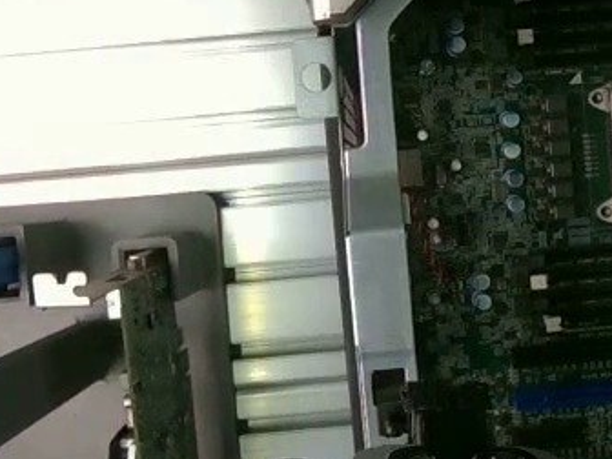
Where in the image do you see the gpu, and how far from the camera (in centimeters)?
[159,401], 32.7 centimeters

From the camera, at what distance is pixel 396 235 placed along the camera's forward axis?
20.2cm

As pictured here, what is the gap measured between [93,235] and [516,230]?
0.704 ft

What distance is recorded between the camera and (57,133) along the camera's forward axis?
38.9 cm

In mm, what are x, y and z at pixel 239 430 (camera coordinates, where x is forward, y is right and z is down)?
(389, -33, 105)

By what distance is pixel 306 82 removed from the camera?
21.9 cm

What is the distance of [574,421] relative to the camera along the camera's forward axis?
0.35m

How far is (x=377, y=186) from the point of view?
0.21 metres

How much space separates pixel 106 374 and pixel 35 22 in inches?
7.27

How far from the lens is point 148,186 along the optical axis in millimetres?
385

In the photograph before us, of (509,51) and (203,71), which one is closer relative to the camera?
(509,51)

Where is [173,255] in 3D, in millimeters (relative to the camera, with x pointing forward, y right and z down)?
(340, -59, 12)

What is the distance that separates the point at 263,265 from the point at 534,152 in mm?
150

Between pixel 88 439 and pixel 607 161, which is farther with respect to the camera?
pixel 88 439

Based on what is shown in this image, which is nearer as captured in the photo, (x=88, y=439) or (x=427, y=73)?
(x=427, y=73)

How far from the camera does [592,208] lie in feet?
1.11

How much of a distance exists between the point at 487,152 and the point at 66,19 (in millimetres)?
226

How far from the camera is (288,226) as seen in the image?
1.235ft
